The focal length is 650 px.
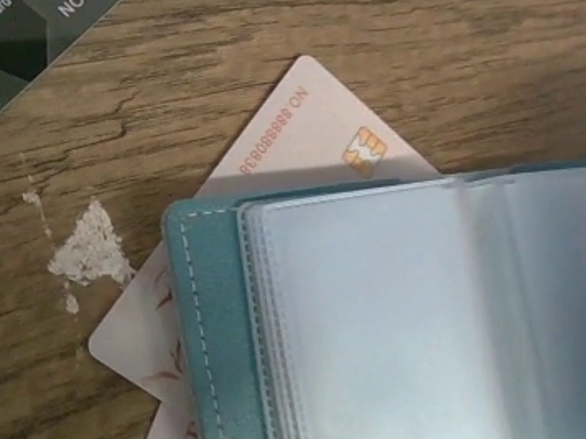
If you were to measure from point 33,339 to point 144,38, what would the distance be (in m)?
0.067

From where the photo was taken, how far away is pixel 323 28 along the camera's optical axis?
0.164 meters

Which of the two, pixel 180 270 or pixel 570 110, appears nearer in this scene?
pixel 180 270

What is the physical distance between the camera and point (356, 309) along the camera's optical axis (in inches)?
5.36

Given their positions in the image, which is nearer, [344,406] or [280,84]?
[344,406]

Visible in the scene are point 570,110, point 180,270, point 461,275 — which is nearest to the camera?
point 180,270

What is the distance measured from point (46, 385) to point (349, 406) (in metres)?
0.059

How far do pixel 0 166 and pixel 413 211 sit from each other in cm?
8.6

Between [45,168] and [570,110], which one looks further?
[570,110]

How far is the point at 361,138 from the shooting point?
161mm

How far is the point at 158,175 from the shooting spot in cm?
14.0

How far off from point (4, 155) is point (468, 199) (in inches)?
4.05

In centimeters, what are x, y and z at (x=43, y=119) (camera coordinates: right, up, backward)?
(-4.9, 2.0, -13.3)

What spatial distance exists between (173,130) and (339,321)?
5.5 centimetres

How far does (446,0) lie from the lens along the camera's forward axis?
183 millimetres

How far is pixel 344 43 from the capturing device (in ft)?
0.544

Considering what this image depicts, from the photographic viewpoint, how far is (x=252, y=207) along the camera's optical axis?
0.131m

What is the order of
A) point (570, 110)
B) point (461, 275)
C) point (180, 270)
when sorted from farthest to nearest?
point (570, 110) → point (461, 275) → point (180, 270)

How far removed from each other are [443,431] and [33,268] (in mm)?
93

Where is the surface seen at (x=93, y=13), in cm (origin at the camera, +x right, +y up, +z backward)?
(-4.2, 4.3, -14.1)

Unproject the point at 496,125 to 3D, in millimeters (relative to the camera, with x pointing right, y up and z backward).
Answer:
(58, 27, -182)

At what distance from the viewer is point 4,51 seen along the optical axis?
13.2 cm

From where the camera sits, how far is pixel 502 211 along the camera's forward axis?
163mm
